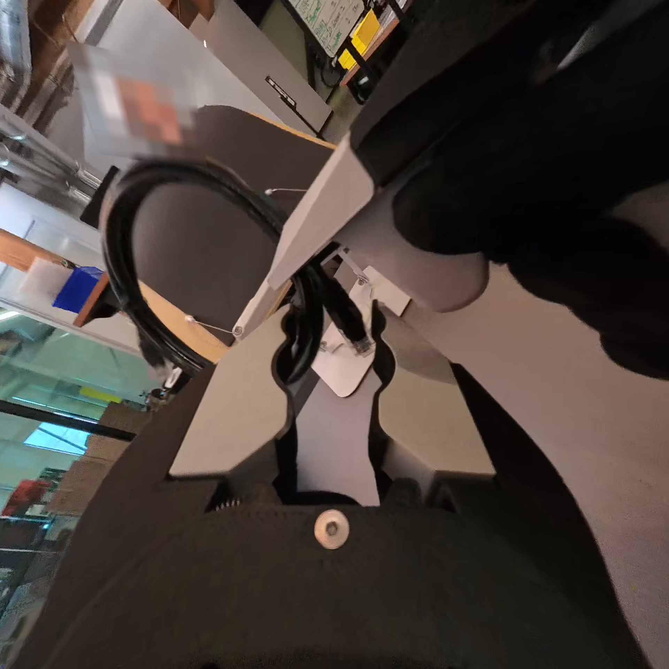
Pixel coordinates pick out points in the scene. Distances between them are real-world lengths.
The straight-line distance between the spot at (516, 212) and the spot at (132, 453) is 102 mm.
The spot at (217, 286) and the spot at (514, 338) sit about 351 mm from each other.
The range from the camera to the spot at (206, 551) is 46 mm.
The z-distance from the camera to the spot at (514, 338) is 261 mm.
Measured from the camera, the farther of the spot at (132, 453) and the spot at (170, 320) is the spot at (170, 320).
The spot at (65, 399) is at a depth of 4080 mm.
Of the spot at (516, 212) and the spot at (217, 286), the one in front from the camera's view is the spot at (516, 212).
